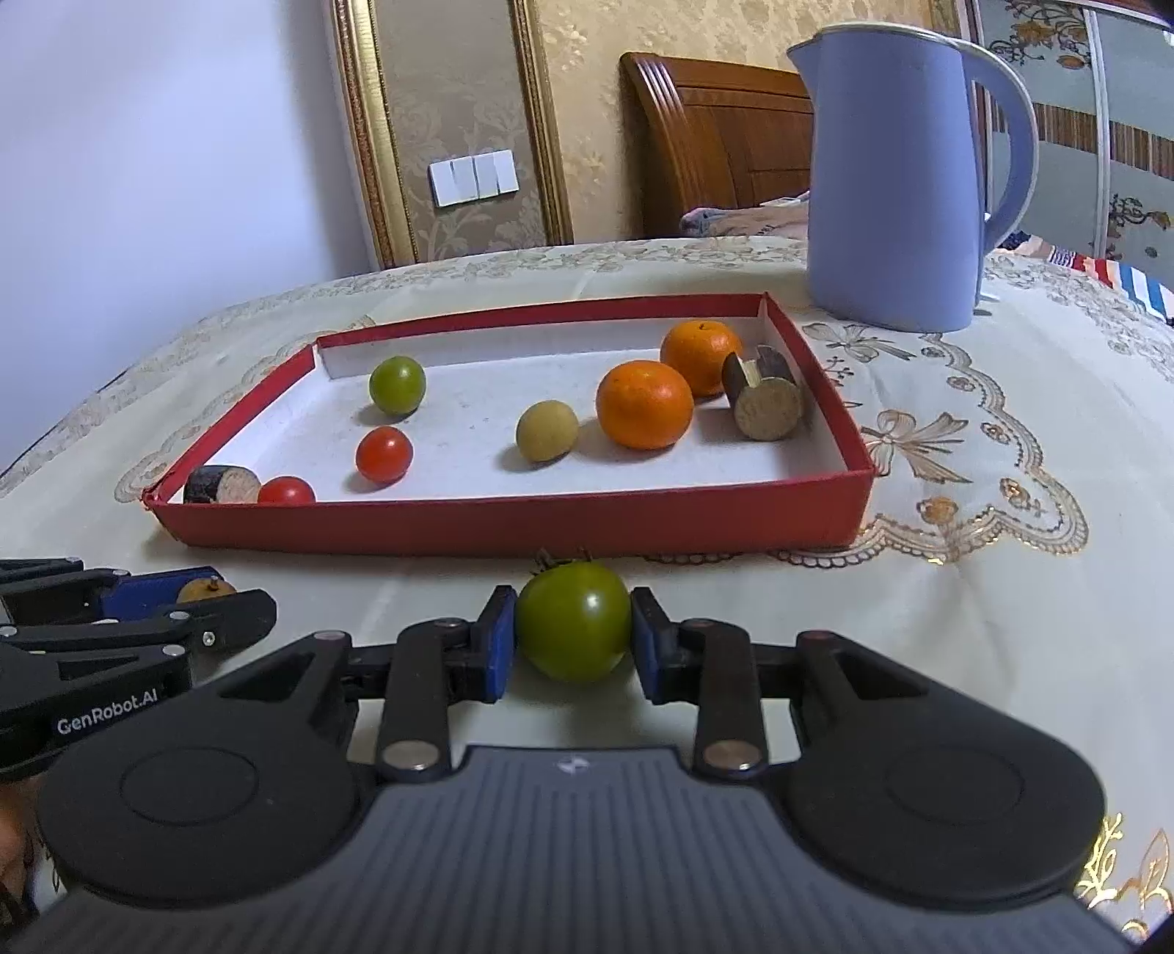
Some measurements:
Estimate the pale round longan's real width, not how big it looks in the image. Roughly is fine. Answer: 3 cm
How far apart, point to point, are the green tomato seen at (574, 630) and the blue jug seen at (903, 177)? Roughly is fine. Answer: 37 cm
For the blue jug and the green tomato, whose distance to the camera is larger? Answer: The blue jug
